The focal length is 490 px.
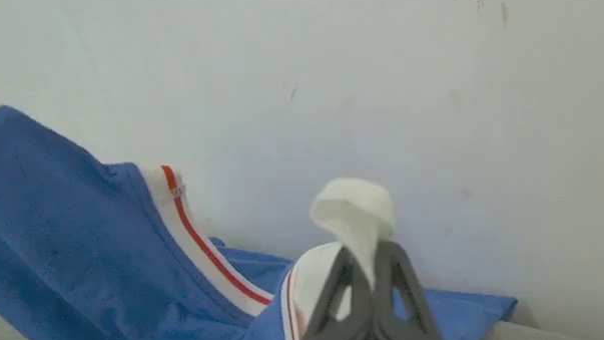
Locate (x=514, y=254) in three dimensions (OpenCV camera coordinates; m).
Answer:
(0.193, 0.077, 0.432)

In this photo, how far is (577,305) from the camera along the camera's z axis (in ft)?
1.359

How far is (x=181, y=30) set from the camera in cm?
47.2

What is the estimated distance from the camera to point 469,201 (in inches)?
16.99

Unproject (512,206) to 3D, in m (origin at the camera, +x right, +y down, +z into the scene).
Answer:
(0.181, 0.031, 0.411)

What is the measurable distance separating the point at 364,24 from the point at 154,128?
0.315 meters

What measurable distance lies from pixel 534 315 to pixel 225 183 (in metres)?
0.366

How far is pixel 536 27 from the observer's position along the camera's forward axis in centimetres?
30.9

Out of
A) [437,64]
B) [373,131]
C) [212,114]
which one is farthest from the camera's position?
[212,114]

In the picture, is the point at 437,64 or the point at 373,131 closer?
the point at 437,64

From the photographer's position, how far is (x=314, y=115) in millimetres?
460

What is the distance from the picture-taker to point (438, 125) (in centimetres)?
39.8

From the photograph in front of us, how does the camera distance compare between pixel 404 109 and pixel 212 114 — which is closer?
pixel 404 109

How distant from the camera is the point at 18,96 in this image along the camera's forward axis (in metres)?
0.696

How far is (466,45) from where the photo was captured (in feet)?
1.124

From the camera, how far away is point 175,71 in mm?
514

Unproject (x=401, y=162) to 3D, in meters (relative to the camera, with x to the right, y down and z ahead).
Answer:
(0.089, -0.006, 0.444)

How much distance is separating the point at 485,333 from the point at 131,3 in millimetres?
415

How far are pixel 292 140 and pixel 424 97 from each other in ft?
0.502

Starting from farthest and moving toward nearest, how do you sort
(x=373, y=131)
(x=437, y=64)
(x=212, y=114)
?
(x=212, y=114) → (x=373, y=131) → (x=437, y=64)

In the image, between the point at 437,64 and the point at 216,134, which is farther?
the point at 216,134

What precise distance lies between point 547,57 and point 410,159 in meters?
0.152

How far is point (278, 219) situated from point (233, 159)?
89mm
